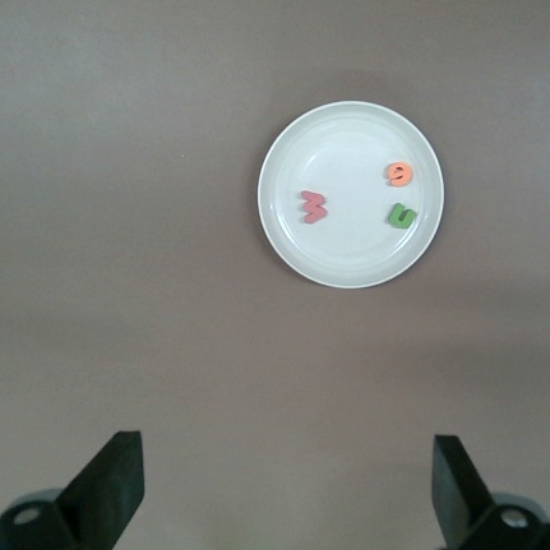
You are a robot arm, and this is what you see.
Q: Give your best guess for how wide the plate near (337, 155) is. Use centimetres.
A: roughly 19.8 centimetres
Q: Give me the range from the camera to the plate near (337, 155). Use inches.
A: roughly 21.1 inches
